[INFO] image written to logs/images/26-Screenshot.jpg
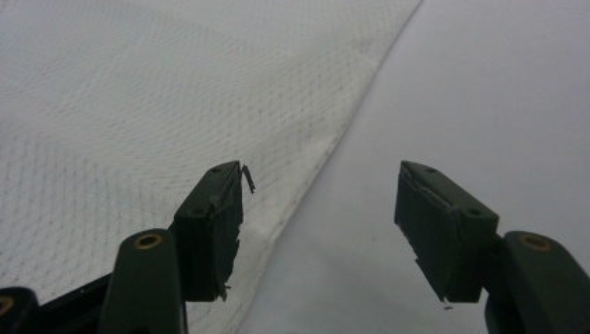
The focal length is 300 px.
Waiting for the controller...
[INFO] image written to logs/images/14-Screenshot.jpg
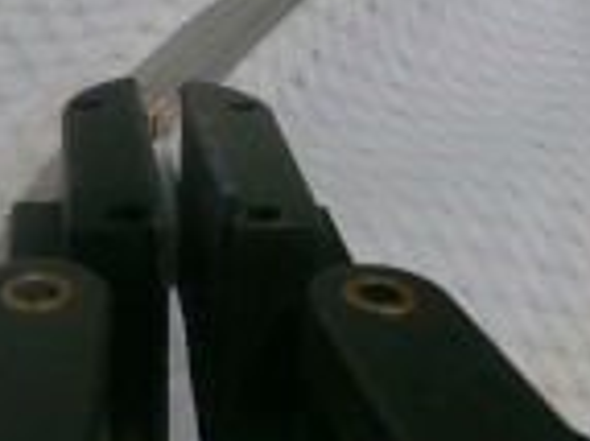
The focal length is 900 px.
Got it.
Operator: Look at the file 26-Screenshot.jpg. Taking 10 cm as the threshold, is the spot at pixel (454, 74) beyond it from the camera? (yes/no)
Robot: Yes.
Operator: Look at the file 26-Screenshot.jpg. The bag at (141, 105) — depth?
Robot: 20 cm.
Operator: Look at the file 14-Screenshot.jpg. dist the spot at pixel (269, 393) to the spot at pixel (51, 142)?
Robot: 7 cm.
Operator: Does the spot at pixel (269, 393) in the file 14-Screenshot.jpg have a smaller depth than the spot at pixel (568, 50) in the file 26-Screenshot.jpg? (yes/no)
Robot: Yes.
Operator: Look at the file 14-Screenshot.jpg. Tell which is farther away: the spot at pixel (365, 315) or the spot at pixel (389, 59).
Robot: The spot at pixel (389, 59).
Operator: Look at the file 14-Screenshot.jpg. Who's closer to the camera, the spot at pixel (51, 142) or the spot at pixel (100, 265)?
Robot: The spot at pixel (100, 265).
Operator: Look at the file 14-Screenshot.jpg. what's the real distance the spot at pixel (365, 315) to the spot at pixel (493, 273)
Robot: 10 cm.
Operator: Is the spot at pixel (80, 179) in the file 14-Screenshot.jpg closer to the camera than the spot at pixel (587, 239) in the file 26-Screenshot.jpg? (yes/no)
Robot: Yes.
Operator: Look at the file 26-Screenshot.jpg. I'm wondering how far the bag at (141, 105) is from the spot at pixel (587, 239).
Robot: 26 cm.
